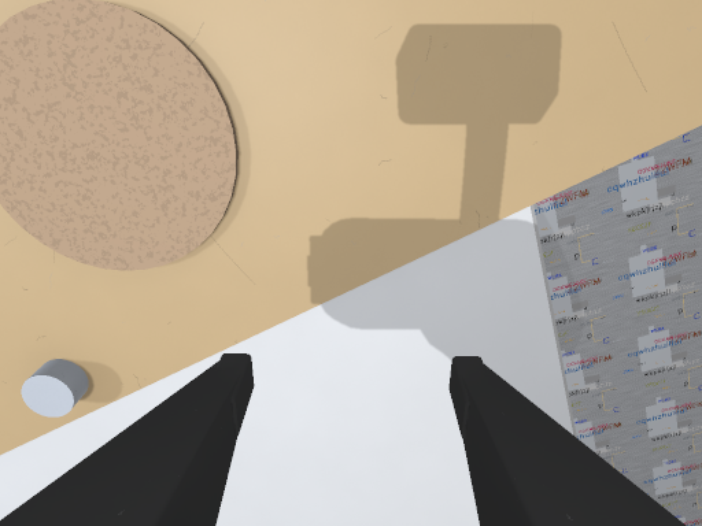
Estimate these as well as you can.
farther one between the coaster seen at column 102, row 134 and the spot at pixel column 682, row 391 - the spot at pixel column 682, row 391
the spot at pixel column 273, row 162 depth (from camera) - 194 mm
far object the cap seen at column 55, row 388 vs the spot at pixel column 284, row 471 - the spot at pixel column 284, row 471
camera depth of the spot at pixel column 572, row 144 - 191 mm
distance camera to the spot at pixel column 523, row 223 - 202 mm
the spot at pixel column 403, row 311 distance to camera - 216 mm
